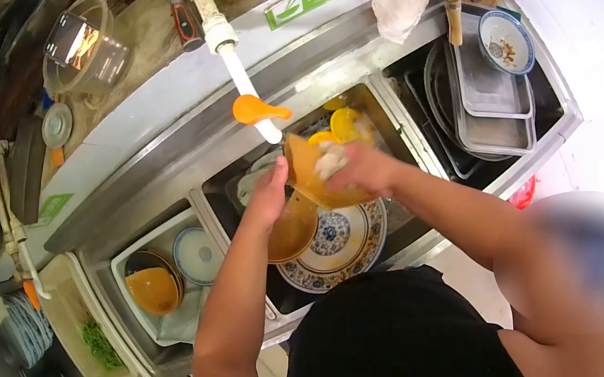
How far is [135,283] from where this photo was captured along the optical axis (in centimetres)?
79.5

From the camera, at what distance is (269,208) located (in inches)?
17.44

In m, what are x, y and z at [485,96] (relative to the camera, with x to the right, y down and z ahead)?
(0.491, -0.233, 0.607)

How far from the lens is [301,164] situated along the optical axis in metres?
0.473

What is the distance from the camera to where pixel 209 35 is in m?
0.317

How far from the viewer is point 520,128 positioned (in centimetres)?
59.9

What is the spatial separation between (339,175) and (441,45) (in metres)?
0.535

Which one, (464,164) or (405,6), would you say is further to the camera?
(464,164)

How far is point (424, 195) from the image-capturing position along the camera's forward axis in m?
0.371

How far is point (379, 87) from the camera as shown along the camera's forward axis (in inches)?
25.54

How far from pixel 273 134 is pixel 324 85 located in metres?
0.365

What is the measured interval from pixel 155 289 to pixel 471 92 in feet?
3.649

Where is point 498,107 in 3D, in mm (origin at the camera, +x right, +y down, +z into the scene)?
(528, -203, 602)

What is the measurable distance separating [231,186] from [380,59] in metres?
0.572

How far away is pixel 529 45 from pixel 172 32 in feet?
2.845

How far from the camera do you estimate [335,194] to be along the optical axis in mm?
462

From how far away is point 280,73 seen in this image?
56.1 cm

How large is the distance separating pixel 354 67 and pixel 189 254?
29.06 inches

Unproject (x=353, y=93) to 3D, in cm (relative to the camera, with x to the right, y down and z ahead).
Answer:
(15.3, -28.4, 80.4)
